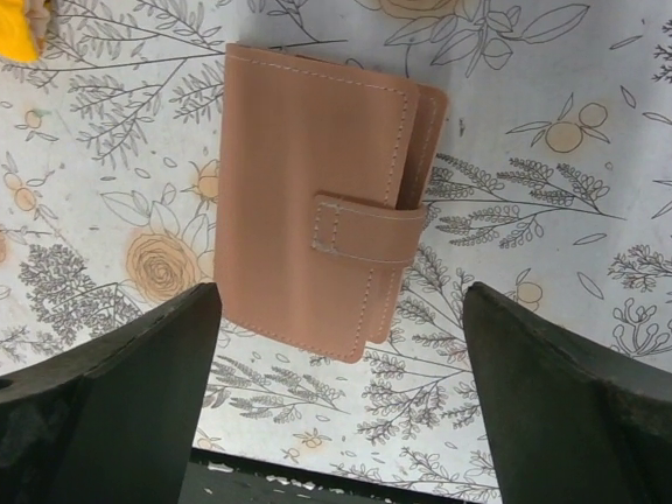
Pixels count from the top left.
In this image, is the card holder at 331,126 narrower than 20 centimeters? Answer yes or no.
yes

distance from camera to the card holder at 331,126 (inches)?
6.3 inches

